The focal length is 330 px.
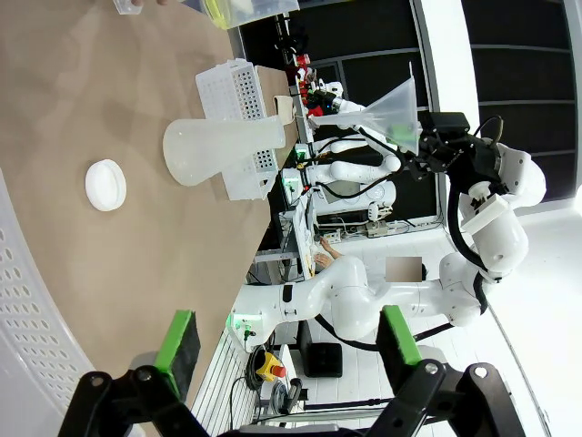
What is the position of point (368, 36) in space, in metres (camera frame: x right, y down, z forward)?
(1.006, -2.392, 3.666)

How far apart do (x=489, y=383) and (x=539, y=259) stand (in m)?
4.42

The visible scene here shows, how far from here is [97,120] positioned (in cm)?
30.2

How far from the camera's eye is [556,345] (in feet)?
7.17

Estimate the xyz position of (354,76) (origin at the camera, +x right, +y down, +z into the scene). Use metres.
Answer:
(0.837, -1.932, 3.955)

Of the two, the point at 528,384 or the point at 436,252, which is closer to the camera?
the point at 528,384

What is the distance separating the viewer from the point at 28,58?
0.647 feet

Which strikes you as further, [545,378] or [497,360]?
[497,360]

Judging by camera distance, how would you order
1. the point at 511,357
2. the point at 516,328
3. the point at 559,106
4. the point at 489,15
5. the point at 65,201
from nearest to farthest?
the point at 65,201 → the point at 511,357 → the point at 516,328 → the point at 489,15 → the point at 559,106

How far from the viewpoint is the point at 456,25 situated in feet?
10.42

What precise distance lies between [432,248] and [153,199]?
455.1cm

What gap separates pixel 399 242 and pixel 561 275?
2439mm

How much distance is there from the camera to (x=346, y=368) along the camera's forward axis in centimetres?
288.6

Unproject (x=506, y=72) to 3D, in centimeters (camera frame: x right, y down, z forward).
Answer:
(282.1, -197.1, 330.1)

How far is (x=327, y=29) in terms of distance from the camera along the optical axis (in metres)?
3.71

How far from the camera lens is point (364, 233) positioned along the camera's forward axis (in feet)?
17.05

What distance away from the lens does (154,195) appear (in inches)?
15.87

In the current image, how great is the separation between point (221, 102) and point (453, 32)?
401.0 centimetres

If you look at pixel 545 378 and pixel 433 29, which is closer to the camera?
pixel 545 378

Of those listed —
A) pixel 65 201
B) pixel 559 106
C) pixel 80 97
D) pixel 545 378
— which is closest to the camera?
pixel 65 201

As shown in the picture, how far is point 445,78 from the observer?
3.54m

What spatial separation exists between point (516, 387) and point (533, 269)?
174.6 cm

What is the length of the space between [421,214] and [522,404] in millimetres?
3363
